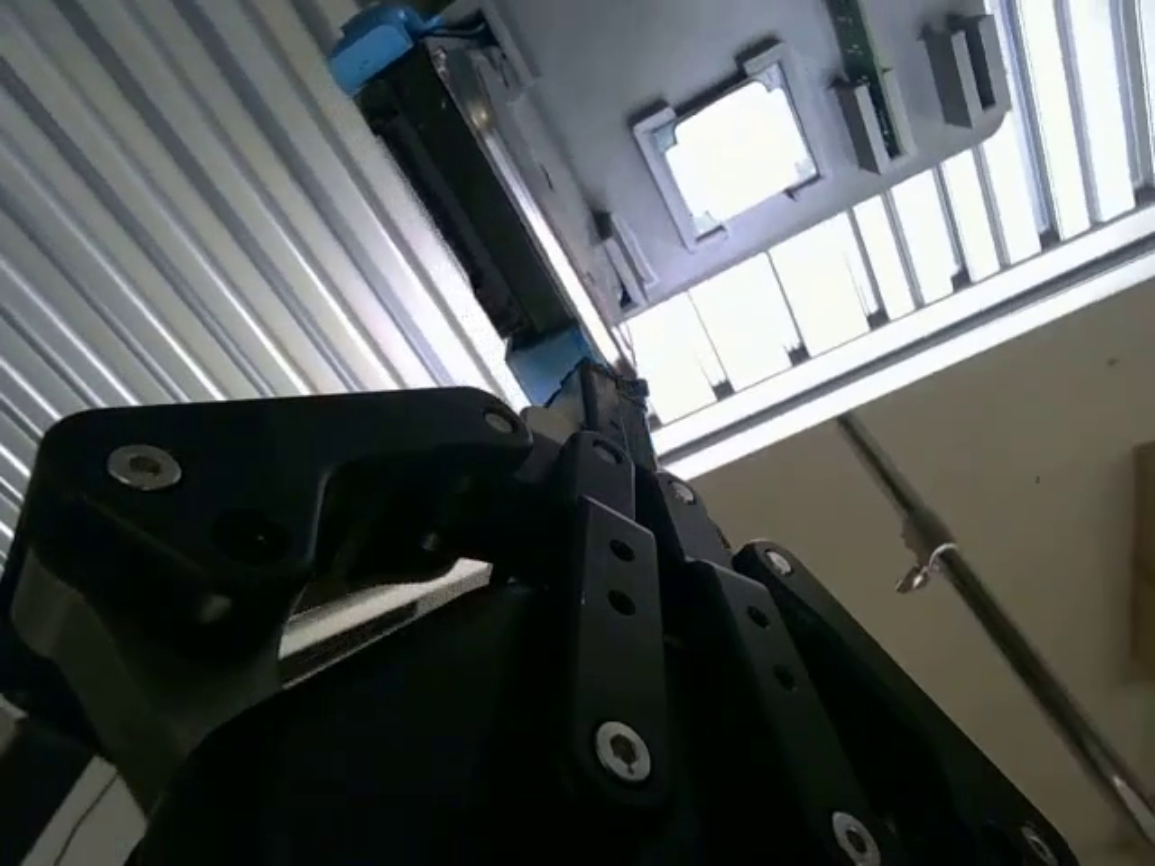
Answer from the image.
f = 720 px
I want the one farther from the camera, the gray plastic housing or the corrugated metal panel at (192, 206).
the corrugated metal panel
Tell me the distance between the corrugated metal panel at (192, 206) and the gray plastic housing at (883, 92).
28.7 cm
